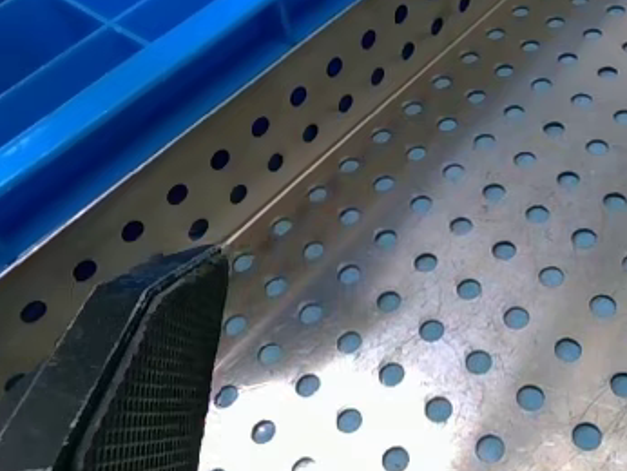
1. how far is the spot at [482, 212] from the spot at [183, 203] in real life
Measure in centimeters. Leave out the unit.
8.1
2. how far is the spot at [455, 359] from the spot at [75, 209] in real life
Measure in centimeters. Leave out the unit.
9.7
3. how far is the spot at [443, 102] from the spot at [486, 203] in real life
Measure in centimeters. Leave out the unit.
4.7
